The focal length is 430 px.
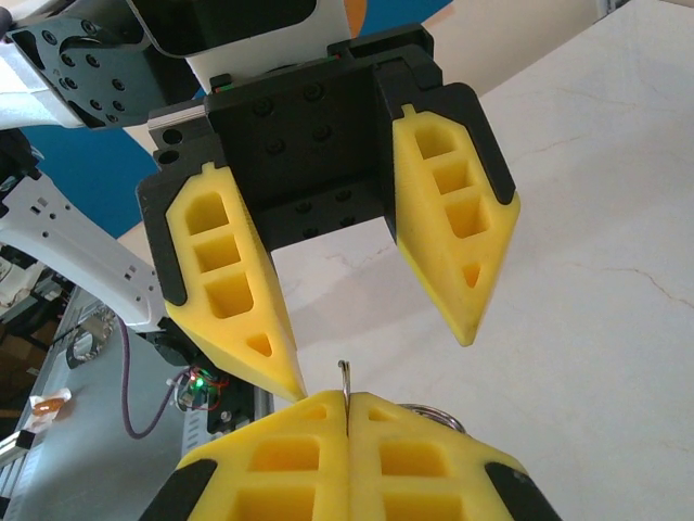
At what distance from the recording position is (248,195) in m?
0.152

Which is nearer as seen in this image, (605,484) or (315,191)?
(315,191)

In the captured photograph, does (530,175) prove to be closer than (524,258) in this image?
No

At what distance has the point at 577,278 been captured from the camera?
16.24 inches

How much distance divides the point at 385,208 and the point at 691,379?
0.308m

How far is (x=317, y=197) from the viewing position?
0.158m

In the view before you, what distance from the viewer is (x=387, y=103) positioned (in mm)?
121

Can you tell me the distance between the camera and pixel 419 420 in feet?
0.252

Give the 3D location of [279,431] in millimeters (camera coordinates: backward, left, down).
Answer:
(-72, 11, 29)

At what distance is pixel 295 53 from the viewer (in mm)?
135

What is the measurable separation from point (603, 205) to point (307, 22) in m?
0.428

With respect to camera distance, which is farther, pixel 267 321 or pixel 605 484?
pixel 605 484

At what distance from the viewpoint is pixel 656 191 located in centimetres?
42.4

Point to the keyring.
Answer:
[346,380]

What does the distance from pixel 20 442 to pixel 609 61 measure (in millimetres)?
1118

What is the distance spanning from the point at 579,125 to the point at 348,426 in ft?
1.907

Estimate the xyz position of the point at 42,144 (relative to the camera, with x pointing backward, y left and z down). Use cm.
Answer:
(-66.8, 47.9, -18.3)

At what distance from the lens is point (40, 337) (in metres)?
1.562
